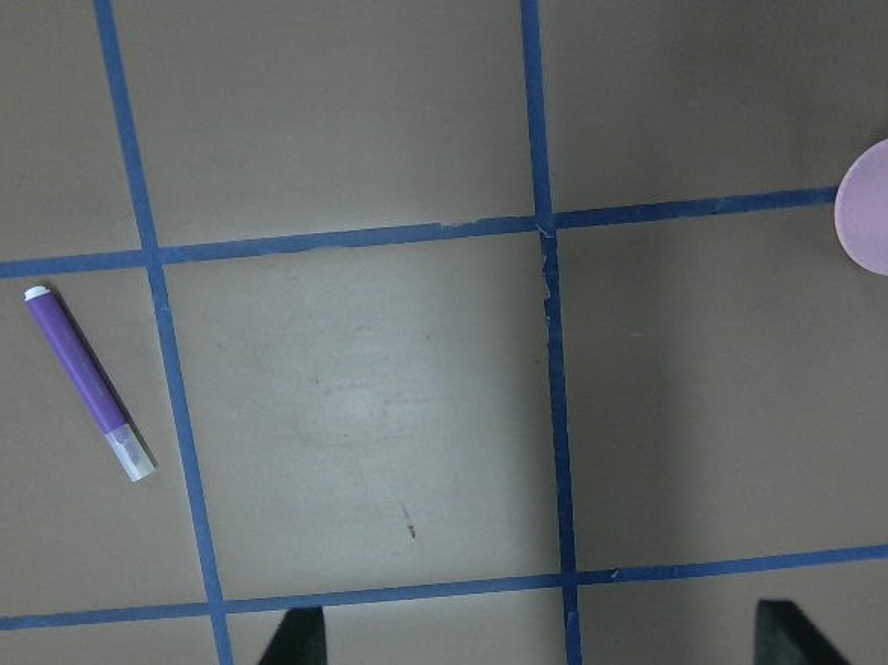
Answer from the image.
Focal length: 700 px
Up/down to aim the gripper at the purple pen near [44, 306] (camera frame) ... up
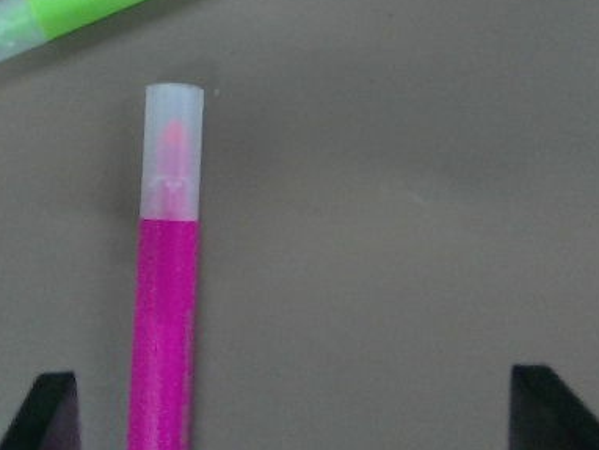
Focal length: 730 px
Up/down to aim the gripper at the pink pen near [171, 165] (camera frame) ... up
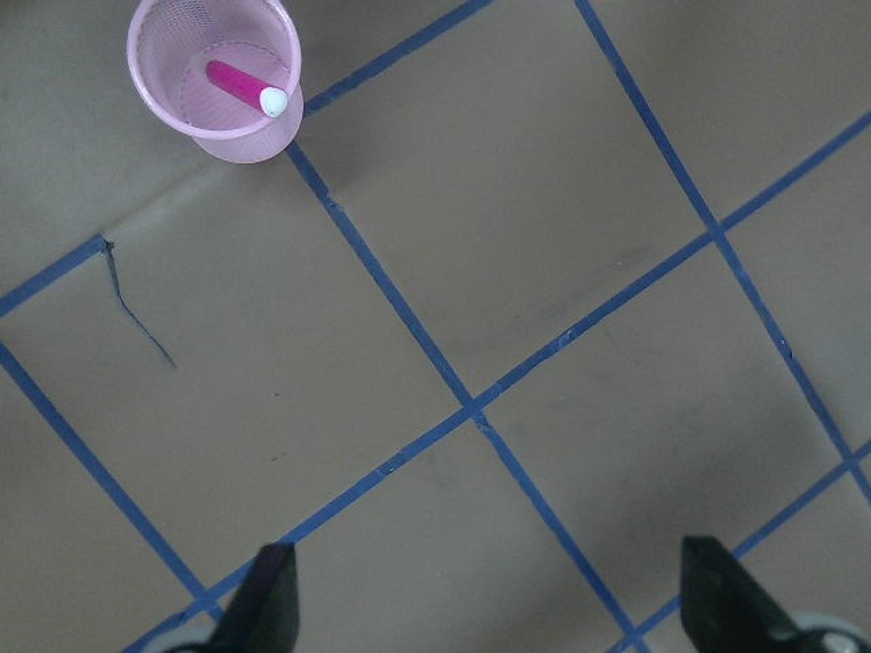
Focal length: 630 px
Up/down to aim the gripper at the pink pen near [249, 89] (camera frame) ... up
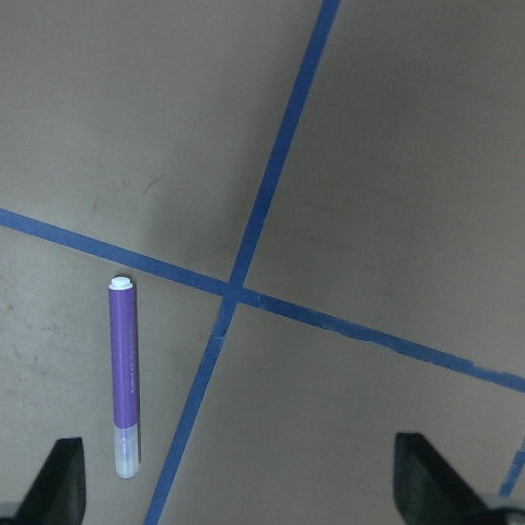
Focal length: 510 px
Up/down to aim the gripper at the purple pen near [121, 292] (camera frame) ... up
